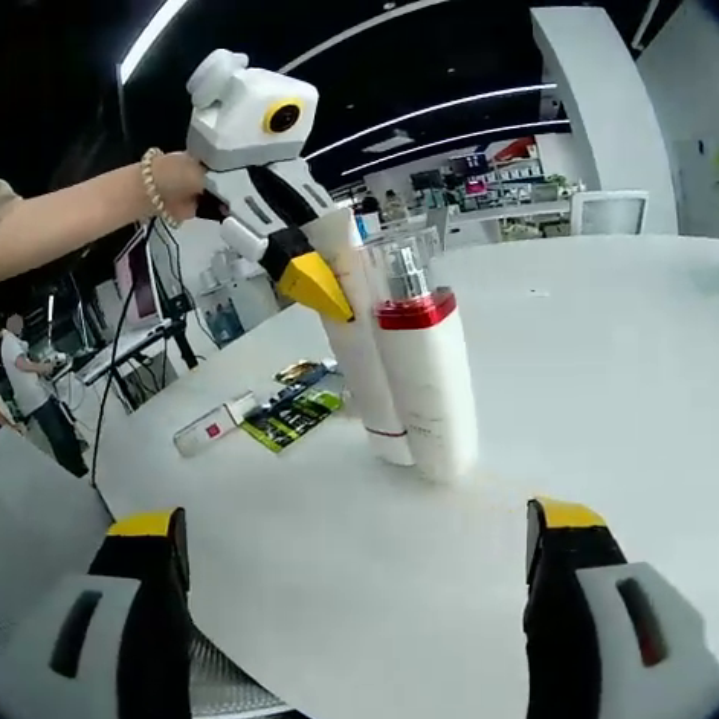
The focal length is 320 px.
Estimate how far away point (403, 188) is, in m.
4.980
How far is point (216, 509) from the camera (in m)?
0.249
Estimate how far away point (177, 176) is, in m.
0.172
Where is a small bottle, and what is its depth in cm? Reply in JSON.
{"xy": [422, 344], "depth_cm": 16.0}
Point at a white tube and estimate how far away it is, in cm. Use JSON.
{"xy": [333, 235], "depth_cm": 17.8}
